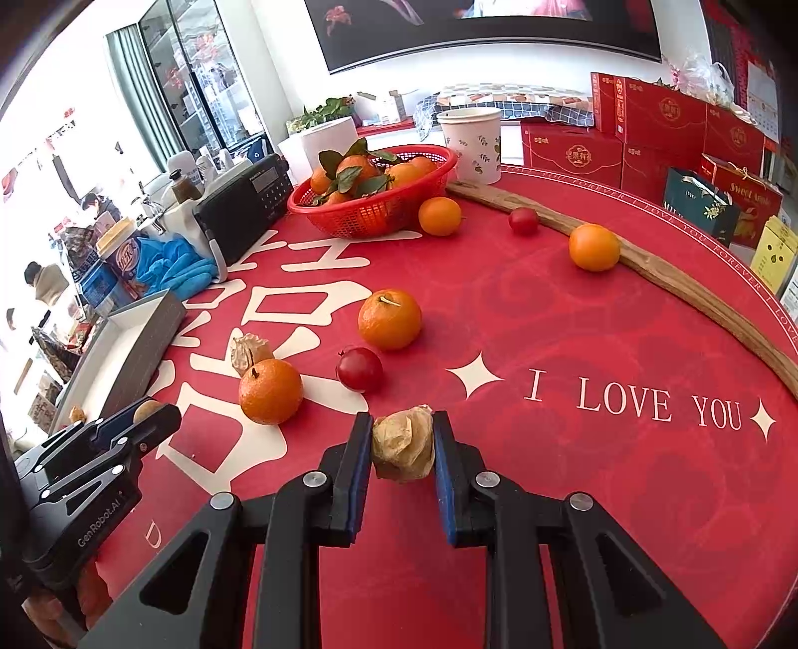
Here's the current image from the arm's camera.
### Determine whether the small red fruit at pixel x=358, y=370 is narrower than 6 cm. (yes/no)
Yes.

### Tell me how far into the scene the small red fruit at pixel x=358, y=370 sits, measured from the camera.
15.0 cm.

